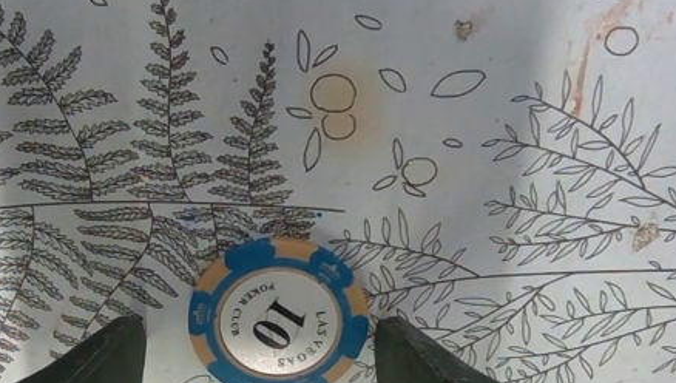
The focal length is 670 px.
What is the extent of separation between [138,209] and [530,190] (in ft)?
0.27

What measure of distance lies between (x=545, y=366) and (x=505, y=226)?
0.04m

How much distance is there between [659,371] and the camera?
16.2cm

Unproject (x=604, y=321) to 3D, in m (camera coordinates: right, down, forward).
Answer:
(0.060, 0.030, 0.156)

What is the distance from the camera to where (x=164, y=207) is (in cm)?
13.8

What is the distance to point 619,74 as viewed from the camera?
0.14 m

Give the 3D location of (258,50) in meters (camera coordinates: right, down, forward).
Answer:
(-0.016, -0.027, 0.131)

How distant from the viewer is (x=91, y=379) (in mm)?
99

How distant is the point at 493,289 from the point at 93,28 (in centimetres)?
10.0

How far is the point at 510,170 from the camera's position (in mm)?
144

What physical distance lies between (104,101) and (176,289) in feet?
0.14

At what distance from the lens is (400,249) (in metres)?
0.15

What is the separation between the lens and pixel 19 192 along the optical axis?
13.4 centimetres

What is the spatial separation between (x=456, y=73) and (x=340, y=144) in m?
0.03

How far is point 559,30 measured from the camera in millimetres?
136

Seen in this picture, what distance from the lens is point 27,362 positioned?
146 mm

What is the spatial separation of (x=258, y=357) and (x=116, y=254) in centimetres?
4.0

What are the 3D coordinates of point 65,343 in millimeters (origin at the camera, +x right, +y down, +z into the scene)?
(-63, 35, 145)
